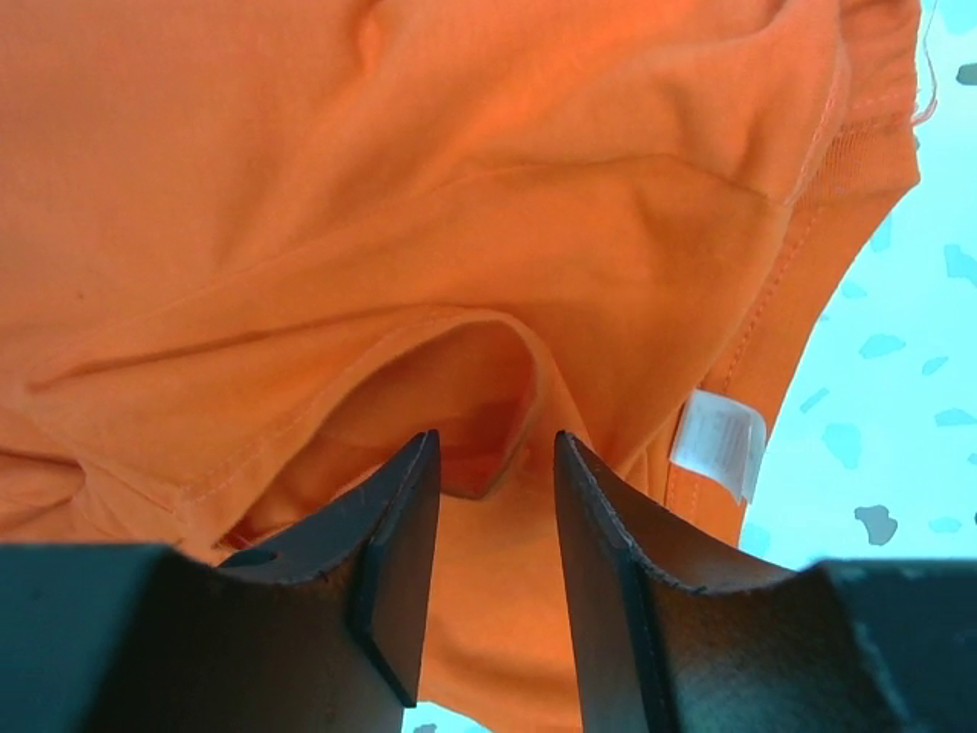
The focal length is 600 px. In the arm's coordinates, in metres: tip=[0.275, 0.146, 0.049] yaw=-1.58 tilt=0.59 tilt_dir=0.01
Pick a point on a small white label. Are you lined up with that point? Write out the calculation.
Small white label: at (721, 442)
Where the gripper would land: (496, 418)
Offset right in the picture ~ 0.066 m
Offset up in the picture ~ -0.009 m
Picture right, in the arm's axes = (cos(yaw), sin(yaw)) = (cos(-1.58), sin(-1.58)) = (-0.009, -1.000)
Picture up, in the arm's axes = (-sin(yaw), cos(yaw)) = (1.000, -0.009)
Move = offset right * picture right + offset up * picture up = 0.066 * (-0.009, -1.000) + (-0.009) * (1.000, -0.009) = (-0.010, -0.066) m
New position = tip + move = (0.275, 0.146) + (-0.010, -0.066) = (0.265, 0.080) m
Distance to move = sqrt((-0.010)**2 + (-0.066)**2) = 0.067 m
Lined up (within 0.02 m)? 0.067 >= 0.02, so no
